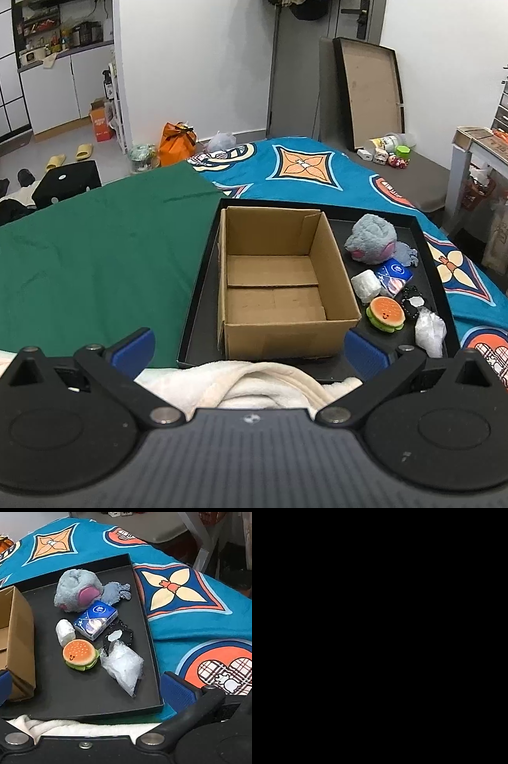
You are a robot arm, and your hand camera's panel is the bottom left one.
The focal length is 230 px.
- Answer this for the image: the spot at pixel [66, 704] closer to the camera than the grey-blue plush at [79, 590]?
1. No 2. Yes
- 2.
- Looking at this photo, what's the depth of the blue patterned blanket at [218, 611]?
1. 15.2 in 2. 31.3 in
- 1.
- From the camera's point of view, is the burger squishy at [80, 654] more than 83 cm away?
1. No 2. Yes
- 1.
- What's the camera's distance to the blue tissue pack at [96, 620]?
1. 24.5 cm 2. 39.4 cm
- 2.
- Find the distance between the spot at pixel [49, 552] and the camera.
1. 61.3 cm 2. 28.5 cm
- 1.
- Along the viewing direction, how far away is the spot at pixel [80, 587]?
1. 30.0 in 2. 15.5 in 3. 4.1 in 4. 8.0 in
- 2.
